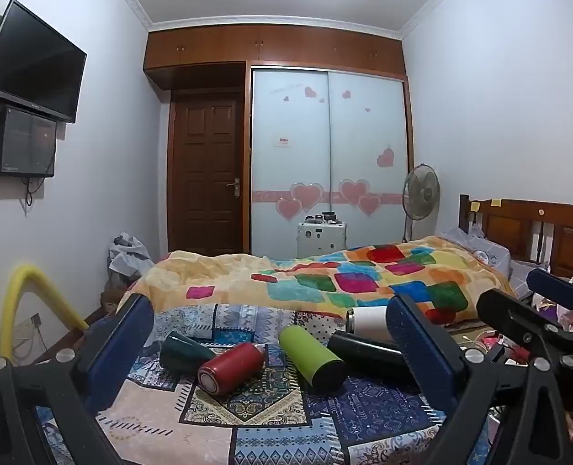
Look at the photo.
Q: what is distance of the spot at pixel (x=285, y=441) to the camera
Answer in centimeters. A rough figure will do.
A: About 29 cm from the camera.
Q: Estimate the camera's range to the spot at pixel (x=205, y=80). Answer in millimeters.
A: Estimated at 2554 mm.
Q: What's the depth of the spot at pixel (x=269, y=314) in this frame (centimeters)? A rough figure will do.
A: 77 cm or so.
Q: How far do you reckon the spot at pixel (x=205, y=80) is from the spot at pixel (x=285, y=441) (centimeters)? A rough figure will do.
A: My estimate is 306 cm.
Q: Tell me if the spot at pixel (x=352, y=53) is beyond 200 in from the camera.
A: No
